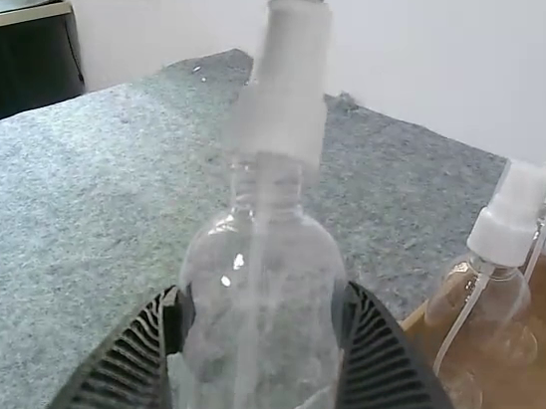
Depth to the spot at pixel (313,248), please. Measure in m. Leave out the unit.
0.118
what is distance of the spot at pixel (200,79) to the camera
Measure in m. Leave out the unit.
0.665
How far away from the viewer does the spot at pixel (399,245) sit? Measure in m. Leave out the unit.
0.404
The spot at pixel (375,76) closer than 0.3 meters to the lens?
Nope.
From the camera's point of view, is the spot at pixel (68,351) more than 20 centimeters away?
Yep.
